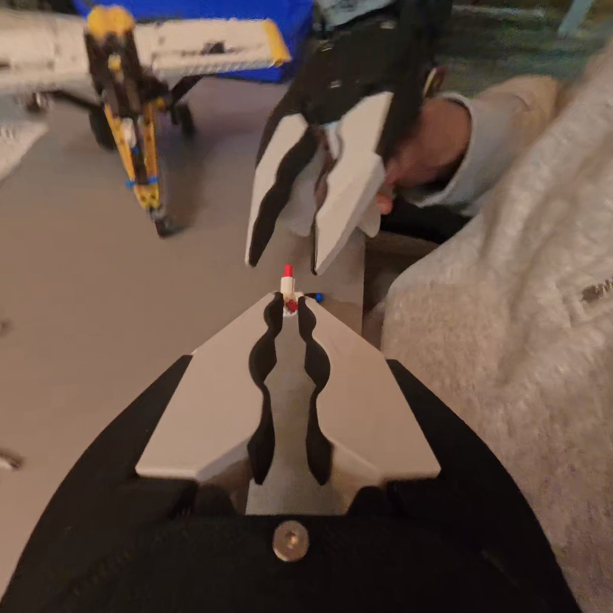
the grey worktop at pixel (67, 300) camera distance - 229 mm
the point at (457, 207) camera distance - 274 mm
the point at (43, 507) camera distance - 151 mm
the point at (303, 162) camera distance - 204 mm
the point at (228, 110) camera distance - 413 mm
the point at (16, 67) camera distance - 248 mm
